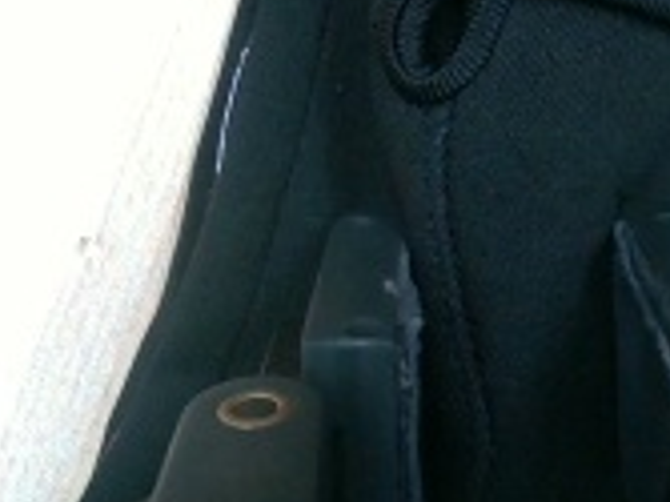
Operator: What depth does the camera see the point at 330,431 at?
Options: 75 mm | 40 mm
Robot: 75 mm
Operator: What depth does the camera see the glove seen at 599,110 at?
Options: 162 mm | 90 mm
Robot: 90 mm
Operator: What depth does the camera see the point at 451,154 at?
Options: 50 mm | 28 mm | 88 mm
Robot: 88 mm
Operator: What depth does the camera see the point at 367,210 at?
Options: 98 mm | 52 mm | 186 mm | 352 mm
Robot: 98 mm
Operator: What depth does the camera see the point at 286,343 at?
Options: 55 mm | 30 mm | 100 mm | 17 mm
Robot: 100 mm
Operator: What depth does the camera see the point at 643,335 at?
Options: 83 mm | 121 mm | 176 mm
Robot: 83 mm
